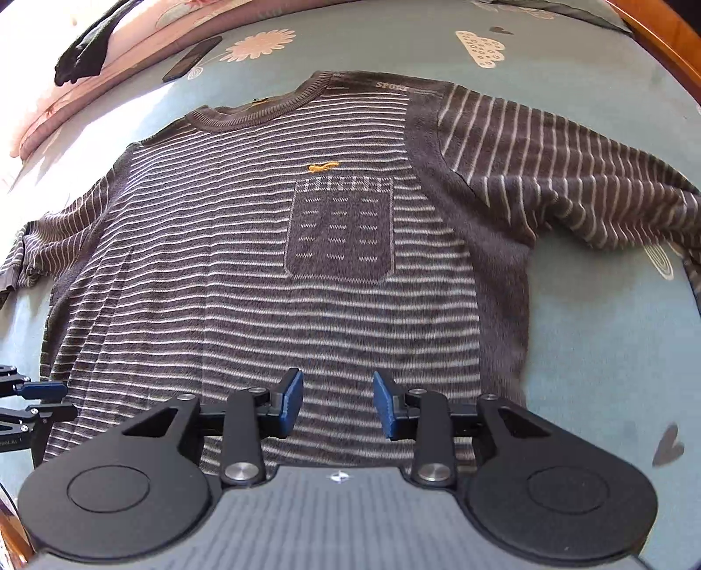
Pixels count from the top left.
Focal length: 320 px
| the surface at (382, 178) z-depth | 267 millimeters. |
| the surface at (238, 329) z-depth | 245 millimeters. |
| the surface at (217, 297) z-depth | 259 millimeters. |
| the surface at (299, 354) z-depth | 226 millimeters. |
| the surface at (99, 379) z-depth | 255 millimeters. |
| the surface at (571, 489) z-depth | 43 millimeters. |
